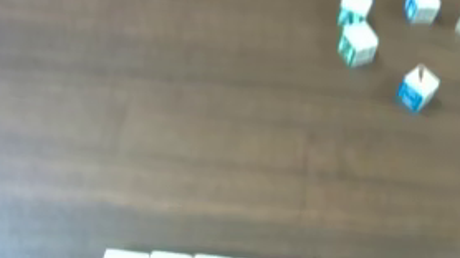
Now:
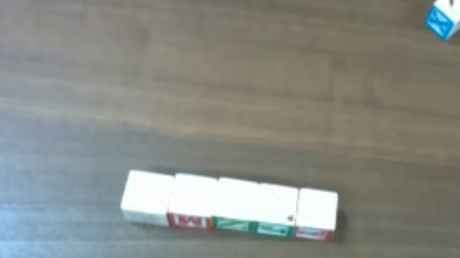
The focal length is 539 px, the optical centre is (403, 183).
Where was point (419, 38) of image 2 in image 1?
[390, 111]
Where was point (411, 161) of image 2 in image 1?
[383, 232]
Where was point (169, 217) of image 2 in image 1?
out of view
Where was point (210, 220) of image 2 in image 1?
out of view
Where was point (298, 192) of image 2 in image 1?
out of view
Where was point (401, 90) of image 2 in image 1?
[373, 162]
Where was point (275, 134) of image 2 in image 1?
[250, 209]
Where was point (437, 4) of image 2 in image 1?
[407, 78]
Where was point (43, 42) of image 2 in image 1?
[23, 123]
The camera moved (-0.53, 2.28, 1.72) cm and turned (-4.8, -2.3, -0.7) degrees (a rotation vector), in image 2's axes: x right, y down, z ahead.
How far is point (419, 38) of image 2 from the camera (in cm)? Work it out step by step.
Match in image 1: (390, 111)
Lens distortion: small
Without the rotation = (390, 111) rotated by (4.8, 2.3, 0.7) degrees = (413, 64)
Shift in y = 64 - 38 = 26 px
Pixels from centre = 64 - 183 = -119 px
Depth = (focal length * move down - pixels from centre * move ahead) / shift = (539 * 2.28 - (-119) * 1.72) / 26 = (1228.92 - (-204.68)) / 26 = 1433.6 / 26 = 55.1 cm
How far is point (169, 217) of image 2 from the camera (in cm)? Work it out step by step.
Match in image 1: out of view, so can't triangulate
Depth ≈ 38.3 cm
